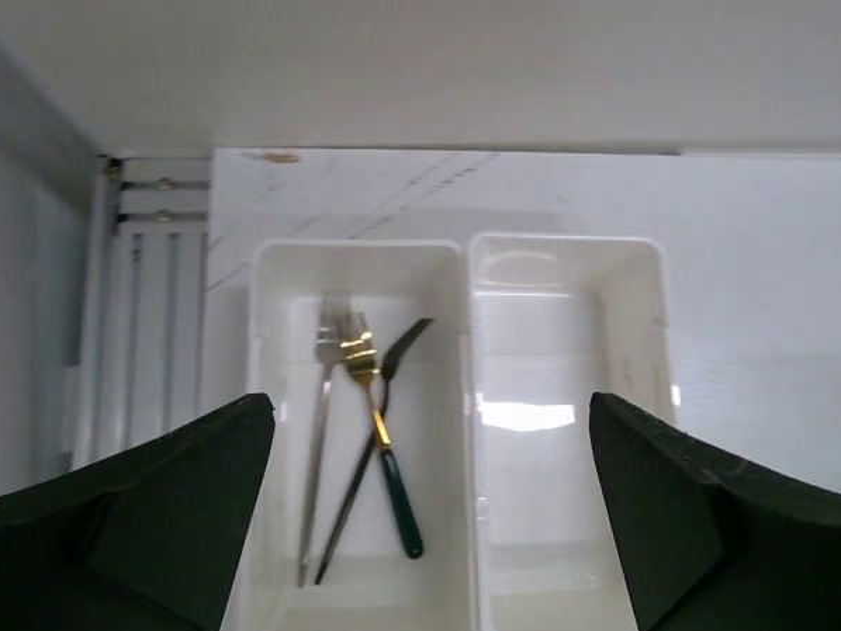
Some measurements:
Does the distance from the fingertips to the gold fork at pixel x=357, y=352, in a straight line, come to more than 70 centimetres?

Nope

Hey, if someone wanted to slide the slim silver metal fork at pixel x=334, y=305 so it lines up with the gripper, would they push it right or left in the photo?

Right

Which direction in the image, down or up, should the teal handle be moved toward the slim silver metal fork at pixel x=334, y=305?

Up

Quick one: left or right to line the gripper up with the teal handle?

Left

